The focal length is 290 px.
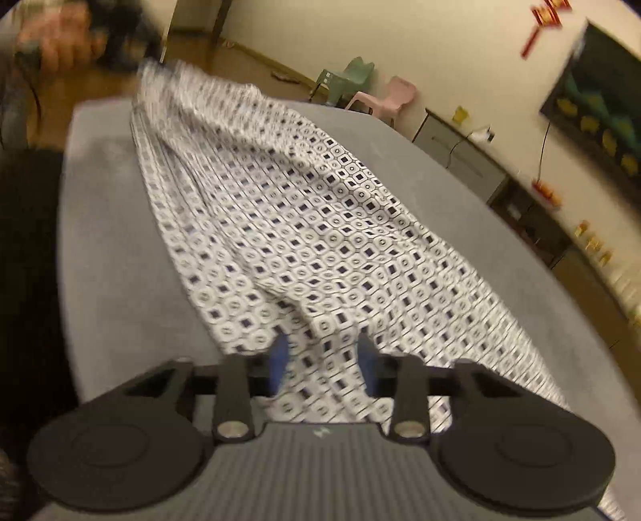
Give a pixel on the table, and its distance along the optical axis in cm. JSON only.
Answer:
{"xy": [104, 240], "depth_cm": 18.7}

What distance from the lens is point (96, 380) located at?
0.129 meters

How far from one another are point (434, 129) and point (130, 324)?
6.148 feet

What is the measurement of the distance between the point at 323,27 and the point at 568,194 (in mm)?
2580

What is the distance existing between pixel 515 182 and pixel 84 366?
179.1cm

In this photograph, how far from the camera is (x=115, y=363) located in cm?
14.1

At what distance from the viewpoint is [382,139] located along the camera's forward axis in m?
0.578

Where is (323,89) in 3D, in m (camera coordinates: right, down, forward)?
(0.019, -1.600, 2.222)

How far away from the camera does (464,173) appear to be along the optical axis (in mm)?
1535

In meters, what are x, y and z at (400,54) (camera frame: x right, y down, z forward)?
(0.620, -1.759, 1.854)

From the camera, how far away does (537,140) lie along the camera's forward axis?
138.6 cm

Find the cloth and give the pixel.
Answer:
(304,224)

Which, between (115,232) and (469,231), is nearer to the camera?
(115,232)

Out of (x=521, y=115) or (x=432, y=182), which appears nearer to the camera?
(x=432, y=182)

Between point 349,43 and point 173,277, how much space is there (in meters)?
2.869

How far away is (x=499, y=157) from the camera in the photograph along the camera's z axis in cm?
149.9

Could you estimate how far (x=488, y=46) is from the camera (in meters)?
1.357

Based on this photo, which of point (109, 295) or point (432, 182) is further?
point (432, 182)

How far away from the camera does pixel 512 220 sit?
58.68 inches
